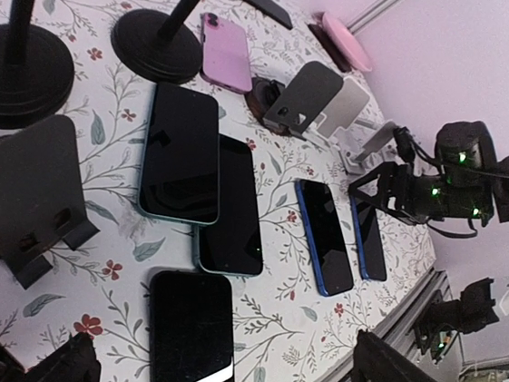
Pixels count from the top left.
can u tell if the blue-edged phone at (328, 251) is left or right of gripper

My answer: right.

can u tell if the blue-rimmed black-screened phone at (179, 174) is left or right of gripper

My answer: left.

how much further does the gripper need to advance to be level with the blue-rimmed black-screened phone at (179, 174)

The blue-rimmed black-screened phone at (179, 174): 0.184m.

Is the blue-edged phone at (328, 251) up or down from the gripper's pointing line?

Shift down.

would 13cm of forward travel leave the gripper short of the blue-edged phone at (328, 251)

yes

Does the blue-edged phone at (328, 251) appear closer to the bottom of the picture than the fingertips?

No.

